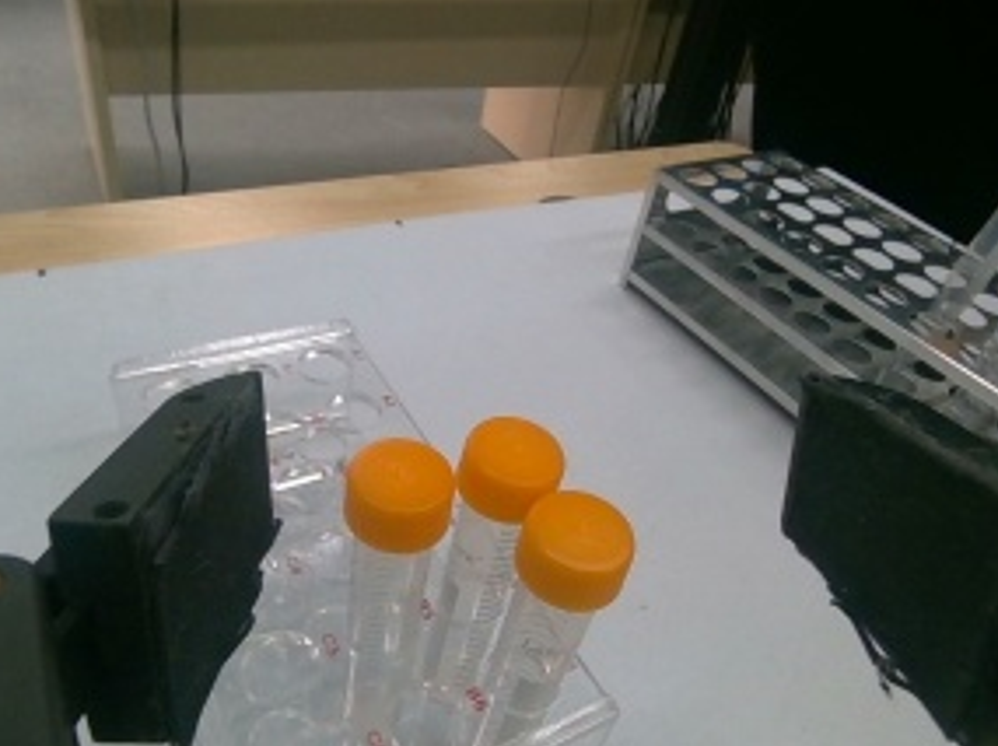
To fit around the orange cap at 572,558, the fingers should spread 19 mm.
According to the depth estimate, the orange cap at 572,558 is 134 mm from the camera.
